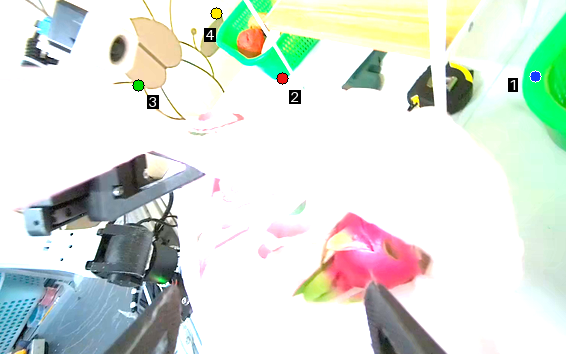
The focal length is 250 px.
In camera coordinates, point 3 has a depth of 606 millimetres.
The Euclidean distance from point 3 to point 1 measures 712 millimetres.
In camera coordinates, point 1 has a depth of 237 millimetres.
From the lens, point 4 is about 654 millimetres away.
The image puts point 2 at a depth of 573 millimetres.
